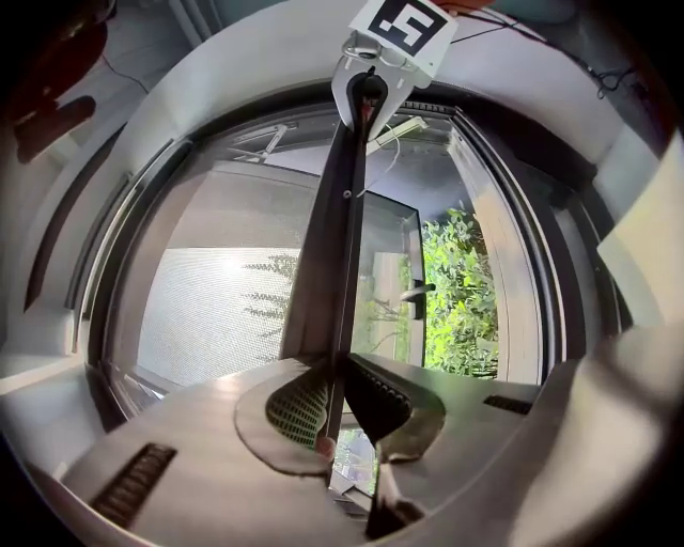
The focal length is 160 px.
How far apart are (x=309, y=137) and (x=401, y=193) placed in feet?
1.213

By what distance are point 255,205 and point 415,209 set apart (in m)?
0.542

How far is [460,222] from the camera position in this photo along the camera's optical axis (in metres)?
0.461

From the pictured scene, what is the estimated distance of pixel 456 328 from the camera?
0.427m

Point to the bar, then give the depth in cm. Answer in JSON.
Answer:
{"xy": [345, 214], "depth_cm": 13.3}

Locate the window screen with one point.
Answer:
(213, 310)

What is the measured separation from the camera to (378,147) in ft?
1.183

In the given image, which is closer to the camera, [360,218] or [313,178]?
[360,218]

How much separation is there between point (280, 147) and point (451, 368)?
33.74 inches

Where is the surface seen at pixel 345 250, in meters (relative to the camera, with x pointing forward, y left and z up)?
(0.124, -0.005, 0.019)

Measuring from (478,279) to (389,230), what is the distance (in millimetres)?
329

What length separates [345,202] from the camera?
0.445ft

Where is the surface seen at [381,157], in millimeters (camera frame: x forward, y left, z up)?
(398, -119, 337)

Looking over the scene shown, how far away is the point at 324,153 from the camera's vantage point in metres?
0.406

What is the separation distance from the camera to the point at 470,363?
1.142 ft

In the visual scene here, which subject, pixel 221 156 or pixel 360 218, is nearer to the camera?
pixel 360 218

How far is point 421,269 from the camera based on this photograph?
0.468m

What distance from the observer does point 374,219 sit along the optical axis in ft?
1.781

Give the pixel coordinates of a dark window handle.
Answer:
[417, 291]
